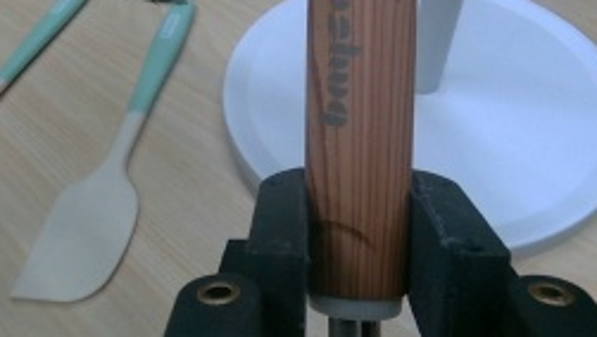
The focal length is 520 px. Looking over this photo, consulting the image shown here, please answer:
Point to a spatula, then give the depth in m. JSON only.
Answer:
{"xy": [89, 217], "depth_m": 0.237}

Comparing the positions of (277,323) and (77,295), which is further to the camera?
(77,295)

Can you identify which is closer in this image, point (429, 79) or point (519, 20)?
point (429, 79)

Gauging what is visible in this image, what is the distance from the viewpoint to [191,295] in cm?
6.9

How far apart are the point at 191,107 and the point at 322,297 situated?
0.21 meters

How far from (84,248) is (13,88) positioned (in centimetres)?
12.4

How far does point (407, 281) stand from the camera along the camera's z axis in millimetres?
91

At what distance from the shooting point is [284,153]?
0.24 metres

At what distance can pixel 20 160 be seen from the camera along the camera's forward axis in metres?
0.26

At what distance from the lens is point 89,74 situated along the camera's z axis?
30.0 cm

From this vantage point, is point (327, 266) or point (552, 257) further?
point (552, 257)

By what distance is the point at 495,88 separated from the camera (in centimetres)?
26.8

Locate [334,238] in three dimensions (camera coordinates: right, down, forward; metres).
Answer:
(0.006, 0.012, 0.088)

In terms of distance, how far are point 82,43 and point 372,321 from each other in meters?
0.29

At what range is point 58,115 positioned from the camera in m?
0.28

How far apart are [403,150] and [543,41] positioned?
0.25m

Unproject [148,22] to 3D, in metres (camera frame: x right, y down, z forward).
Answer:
(-0.094, -0.092, 0.331)

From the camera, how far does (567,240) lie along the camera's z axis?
0.725 feet
